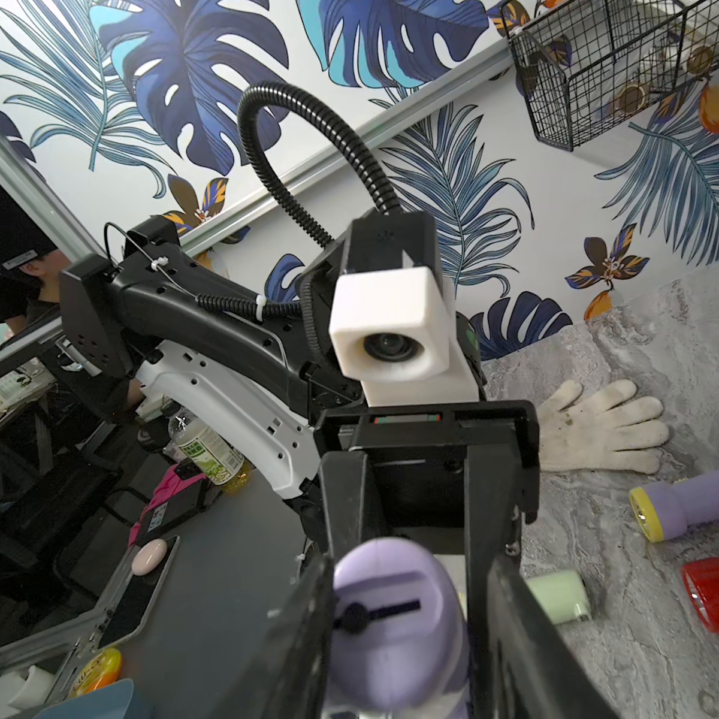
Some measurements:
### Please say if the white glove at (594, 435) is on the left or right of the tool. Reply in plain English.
The white glove at (594, 435) lies to the gripper's right.

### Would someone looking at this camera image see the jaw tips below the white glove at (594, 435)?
Yes.

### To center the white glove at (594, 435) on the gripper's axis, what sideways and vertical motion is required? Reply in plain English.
The in-plane displacement from the gripper axis to the white glove at (594, 435) amounts to 210 mm to the right and 207 mm down.

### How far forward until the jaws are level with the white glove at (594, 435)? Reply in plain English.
Depth-wise, along the approach, the white glove at (594, 435) lies in front of the fingers by 325 mm.

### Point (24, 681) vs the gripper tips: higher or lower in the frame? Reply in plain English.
In the frame, point (24, 681) appears lower than the gripper tips.

